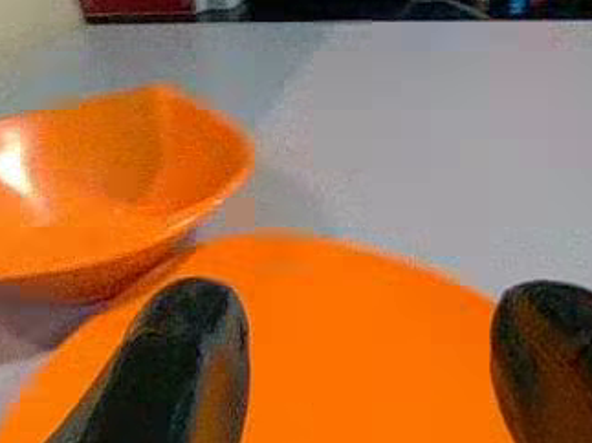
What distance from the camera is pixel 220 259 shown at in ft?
1.170

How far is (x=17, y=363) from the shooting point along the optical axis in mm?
320

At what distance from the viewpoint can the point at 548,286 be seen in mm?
93

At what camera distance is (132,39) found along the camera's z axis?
76.7 centimetres

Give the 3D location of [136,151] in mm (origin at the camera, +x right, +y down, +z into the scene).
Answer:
(-94, -41, 438)

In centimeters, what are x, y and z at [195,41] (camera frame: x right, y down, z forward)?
(-9.9, -17.7, 73.7)

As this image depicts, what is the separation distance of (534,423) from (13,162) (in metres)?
0.393

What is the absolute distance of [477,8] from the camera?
78.5 centimetres

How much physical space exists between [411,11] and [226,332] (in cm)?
76.7

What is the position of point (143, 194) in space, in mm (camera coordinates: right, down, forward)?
(-89, -15, 434)

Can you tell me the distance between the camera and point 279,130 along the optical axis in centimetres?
51.6

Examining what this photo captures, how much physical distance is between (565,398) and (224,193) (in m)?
0.258

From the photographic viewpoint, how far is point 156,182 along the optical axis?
0.432 m

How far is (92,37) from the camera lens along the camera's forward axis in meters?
0.789

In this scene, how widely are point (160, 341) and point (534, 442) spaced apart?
0.158ft

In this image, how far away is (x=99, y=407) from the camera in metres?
0.070
